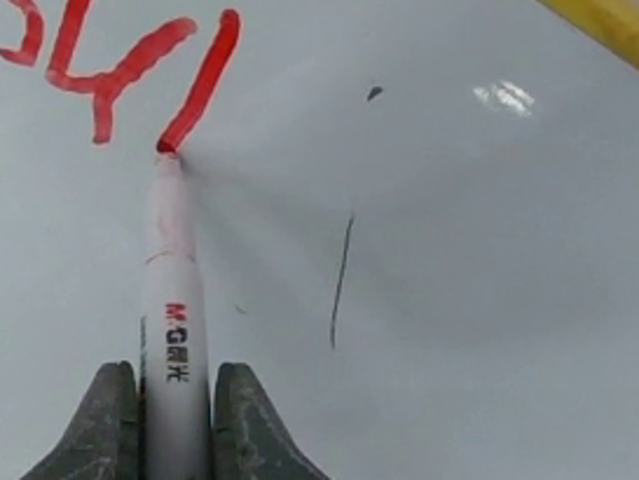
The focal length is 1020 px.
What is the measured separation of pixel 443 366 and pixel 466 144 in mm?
49

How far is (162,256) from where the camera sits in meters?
0.156

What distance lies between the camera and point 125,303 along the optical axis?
0.711ft

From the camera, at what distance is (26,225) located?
0.695 ft

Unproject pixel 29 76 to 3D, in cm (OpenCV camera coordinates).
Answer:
(-5.5, -3.1, 18.7)

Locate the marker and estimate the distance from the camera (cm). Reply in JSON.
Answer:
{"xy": [172, 251], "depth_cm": 15.7}

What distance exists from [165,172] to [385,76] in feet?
0.146

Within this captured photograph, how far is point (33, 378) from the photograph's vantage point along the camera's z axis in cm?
24.4

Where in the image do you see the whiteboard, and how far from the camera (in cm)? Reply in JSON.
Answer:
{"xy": [630, 380], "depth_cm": 18.1}

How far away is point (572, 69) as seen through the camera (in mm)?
151

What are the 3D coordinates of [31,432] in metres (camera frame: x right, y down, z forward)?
(-0.076, 0.050, 0.260)

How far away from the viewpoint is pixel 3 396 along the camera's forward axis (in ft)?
0.832

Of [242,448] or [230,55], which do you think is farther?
[230,55]

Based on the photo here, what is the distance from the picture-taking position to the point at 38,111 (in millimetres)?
191

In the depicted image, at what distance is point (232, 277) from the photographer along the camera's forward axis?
0.201 meters

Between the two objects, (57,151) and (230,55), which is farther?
(57,151)

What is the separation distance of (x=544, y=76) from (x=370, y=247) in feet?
0.153
